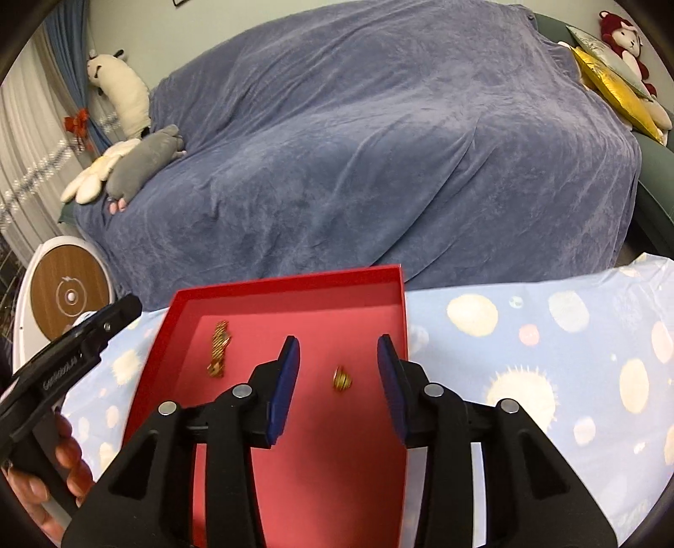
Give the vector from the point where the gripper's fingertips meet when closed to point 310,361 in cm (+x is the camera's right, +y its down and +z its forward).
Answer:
(-2.4, 3.8, 8.1)

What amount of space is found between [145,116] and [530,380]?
189.1 centimetres

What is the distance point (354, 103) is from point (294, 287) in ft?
2.348

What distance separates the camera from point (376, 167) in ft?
1.778

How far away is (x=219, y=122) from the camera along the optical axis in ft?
2.878

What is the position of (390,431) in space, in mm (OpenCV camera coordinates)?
(37, 111, 155)

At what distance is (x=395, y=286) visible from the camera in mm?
204

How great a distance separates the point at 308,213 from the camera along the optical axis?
630 millimetres

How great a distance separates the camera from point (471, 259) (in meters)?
0.601

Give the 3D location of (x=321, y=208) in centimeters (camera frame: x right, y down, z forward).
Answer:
(-3.9, -15.9, 61.5)

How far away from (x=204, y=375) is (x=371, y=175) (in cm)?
50.9

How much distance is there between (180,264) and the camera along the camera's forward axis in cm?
80.3

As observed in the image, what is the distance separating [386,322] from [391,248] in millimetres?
444

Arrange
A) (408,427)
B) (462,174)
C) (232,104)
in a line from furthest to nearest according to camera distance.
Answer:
(232,104)
(462,174)
(408,427)

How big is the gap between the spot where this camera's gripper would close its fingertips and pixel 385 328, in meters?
0.091

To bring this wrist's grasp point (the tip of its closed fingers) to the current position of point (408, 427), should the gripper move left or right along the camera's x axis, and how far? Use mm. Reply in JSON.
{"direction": "right", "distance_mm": 20}

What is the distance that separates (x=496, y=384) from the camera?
0.515 feet

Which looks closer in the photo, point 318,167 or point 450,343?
point 450,343

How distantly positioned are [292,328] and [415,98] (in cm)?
72.6

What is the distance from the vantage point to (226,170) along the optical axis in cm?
64.1

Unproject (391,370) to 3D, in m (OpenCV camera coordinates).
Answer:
(0.020, 0.036, 0.092)

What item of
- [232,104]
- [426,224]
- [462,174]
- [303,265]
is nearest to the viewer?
[462,174]

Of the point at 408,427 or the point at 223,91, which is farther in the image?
the point at 223,91

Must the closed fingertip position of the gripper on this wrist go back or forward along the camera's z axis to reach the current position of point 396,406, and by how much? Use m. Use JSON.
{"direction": "back", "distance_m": 0.049}

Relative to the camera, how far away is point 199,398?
20.8 cm

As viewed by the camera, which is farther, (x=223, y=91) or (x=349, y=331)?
(x=223, y=91)

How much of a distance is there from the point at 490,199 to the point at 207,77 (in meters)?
1.307
